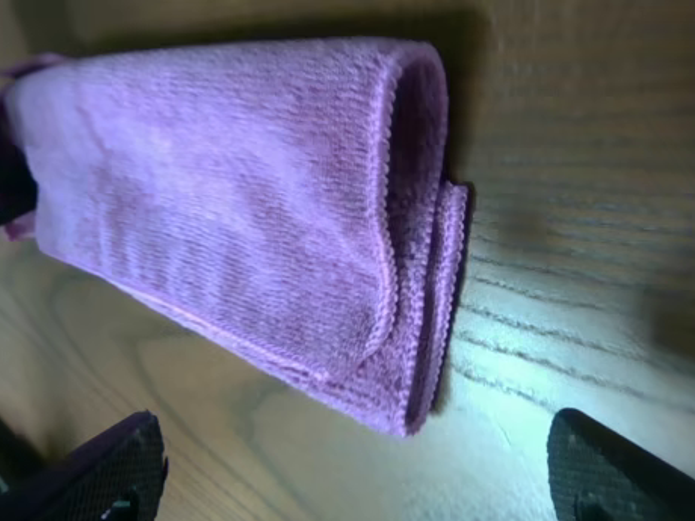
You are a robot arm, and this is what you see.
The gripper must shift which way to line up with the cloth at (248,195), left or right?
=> left
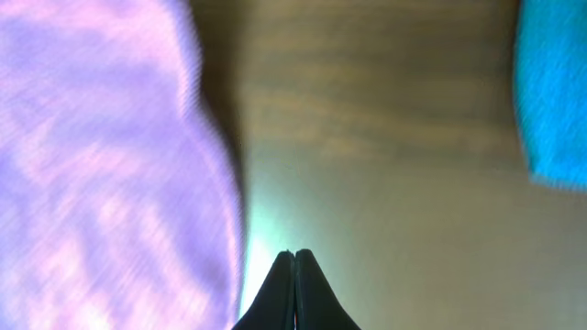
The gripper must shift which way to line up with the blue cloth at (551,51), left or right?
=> right
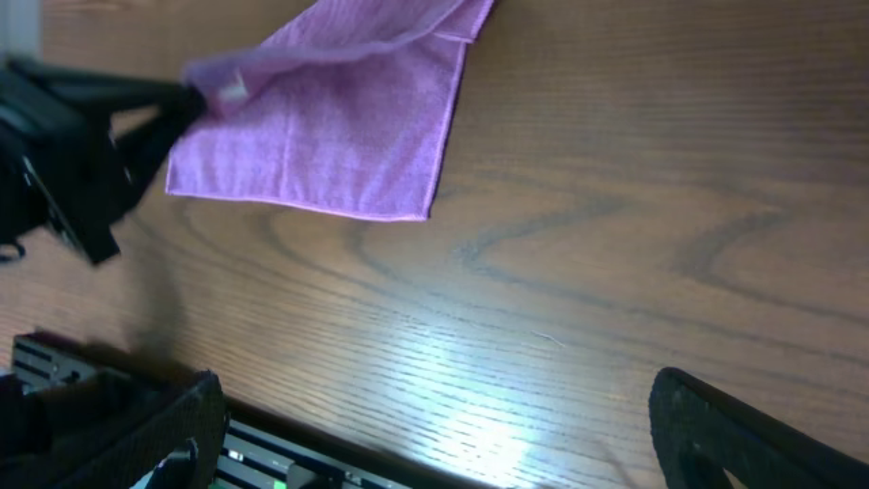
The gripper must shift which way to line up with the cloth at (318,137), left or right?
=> left
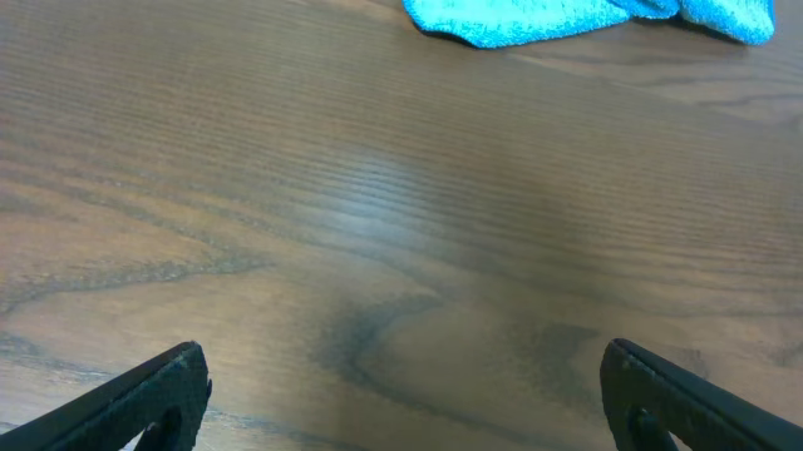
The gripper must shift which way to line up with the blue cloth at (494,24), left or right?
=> right
